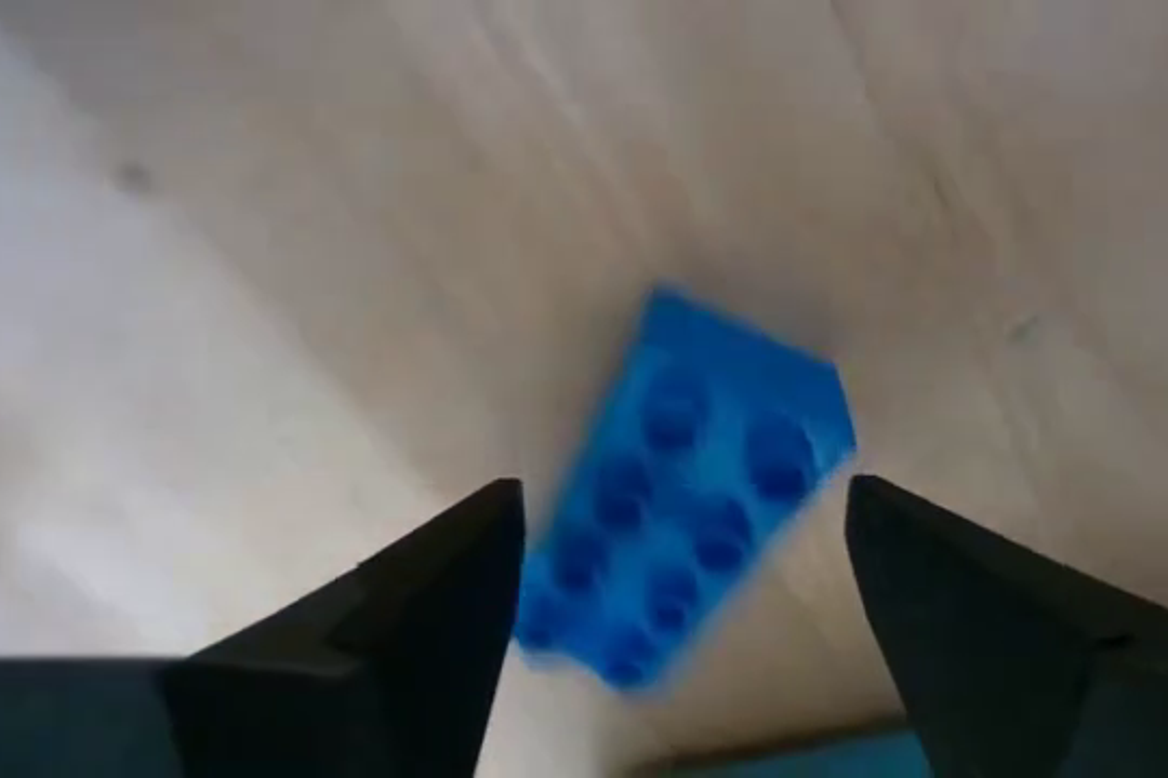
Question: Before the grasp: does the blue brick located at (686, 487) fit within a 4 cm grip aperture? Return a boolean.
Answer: true

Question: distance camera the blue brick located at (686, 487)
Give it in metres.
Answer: 0.095 m

